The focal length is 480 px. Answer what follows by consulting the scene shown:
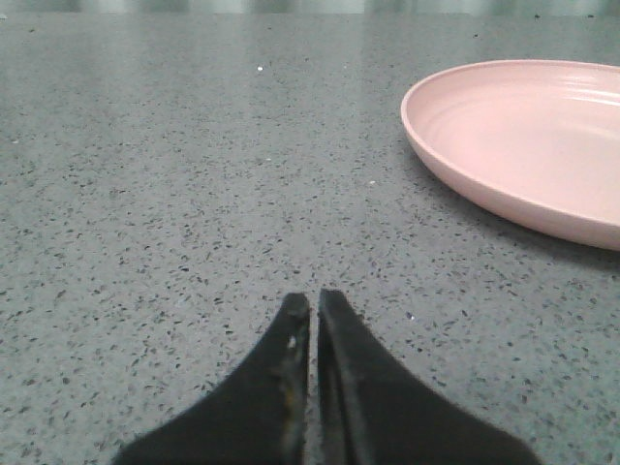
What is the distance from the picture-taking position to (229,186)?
0.831 feet

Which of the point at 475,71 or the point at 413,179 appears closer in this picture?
the point at 413,179

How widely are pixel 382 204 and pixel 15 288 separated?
16.3 centimetres

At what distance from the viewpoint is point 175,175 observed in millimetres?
262

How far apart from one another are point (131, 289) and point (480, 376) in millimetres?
132

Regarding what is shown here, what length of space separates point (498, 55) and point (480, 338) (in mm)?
357

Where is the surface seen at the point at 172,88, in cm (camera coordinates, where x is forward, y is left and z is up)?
(37.3, 10.7, 9.7)

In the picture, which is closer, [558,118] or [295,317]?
[295,317]

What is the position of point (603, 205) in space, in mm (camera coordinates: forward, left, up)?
(233, -141, 3)

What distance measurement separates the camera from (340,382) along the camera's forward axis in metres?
0.073

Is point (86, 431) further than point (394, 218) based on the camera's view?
No

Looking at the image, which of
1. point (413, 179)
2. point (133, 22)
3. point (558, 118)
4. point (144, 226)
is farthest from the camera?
point (133, 22)

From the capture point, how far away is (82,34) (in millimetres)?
506

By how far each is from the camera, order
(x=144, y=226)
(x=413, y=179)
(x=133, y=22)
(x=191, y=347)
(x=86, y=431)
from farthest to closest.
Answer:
(x=133, y=22) > (x=413, y=179) > (x=144, y=226) > (x=191, y=347) > (x=86, y=431)

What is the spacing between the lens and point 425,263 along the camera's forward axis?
0.202 m

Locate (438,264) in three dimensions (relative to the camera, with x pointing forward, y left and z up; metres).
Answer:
(0.201, -0.054, -0.022)

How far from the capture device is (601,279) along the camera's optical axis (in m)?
0.194

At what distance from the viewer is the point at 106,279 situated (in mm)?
193

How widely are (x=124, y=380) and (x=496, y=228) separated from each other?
168 millimetres

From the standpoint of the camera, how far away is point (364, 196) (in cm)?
24.5

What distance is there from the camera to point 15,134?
1.000ft

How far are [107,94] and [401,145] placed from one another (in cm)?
22.6
